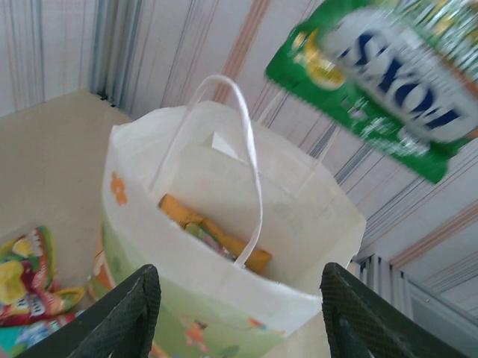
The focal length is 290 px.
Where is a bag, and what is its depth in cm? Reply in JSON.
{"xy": [221, 311], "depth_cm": 20.5}
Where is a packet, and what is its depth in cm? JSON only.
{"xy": [387, 66], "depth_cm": 14.7}
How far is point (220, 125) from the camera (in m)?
0.316
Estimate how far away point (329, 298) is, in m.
0.087
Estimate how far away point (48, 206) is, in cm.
42.5
